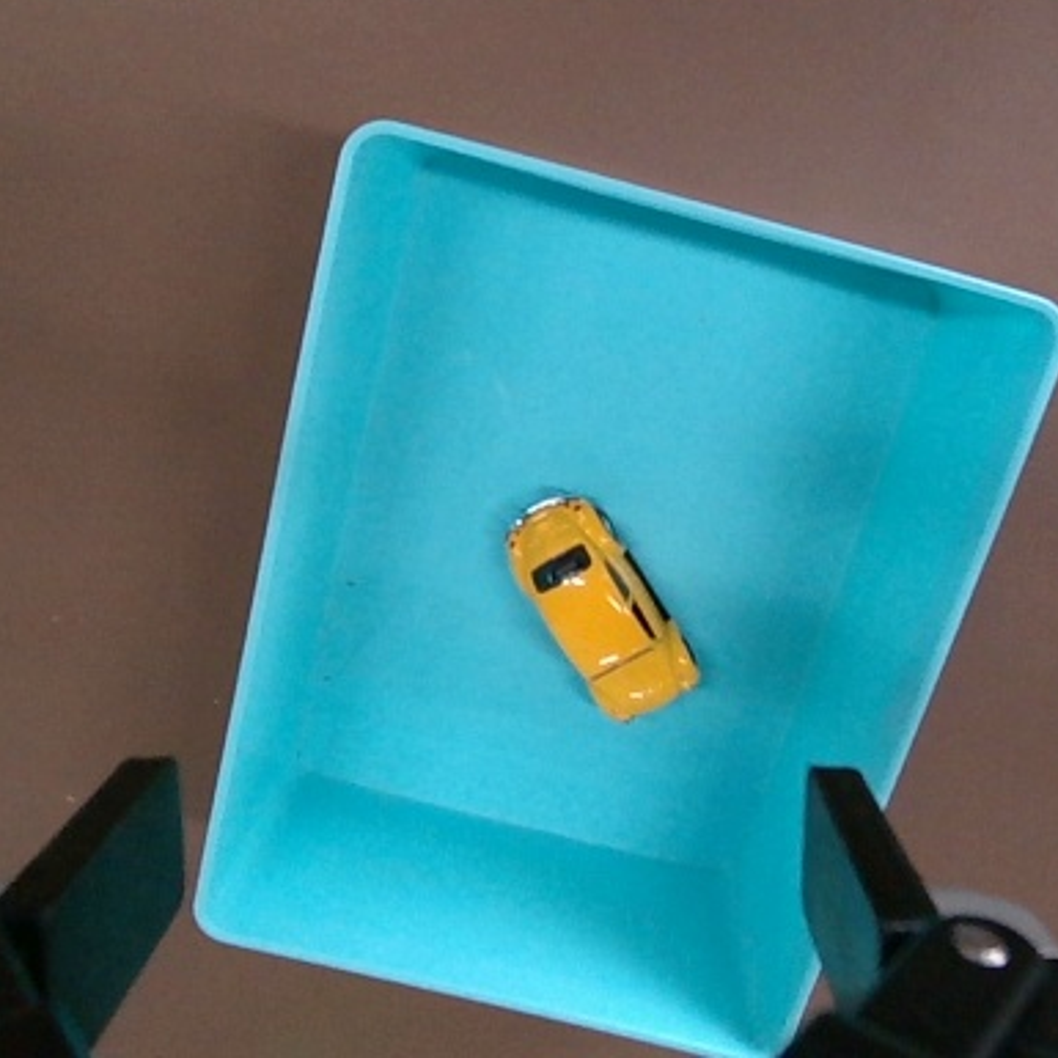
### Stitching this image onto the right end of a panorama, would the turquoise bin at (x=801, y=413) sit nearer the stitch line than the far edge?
no

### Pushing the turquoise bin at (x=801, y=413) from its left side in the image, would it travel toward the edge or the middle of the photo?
the edge

